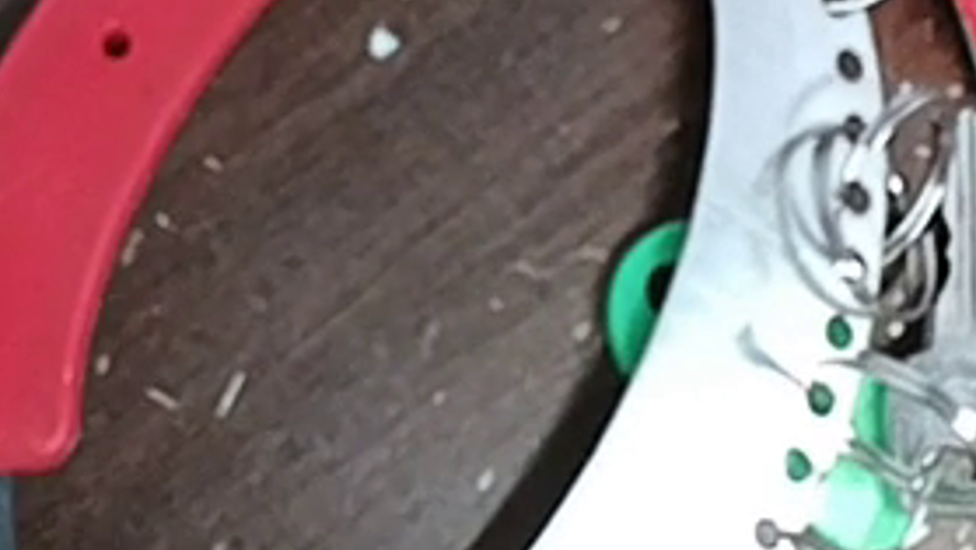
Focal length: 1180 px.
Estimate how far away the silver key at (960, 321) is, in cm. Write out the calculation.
True size ≈ 5.1 cm
Endpoints: (960, 113), (960, 513)
Apparent size = 513 - 113 = 400 px
Distance from the camera = focal length · true size / apparent size = 1180 · 5.1 / 400 = 15.0 cm
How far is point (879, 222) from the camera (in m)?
0.136
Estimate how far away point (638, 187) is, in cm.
12.9
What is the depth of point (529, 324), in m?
0.121
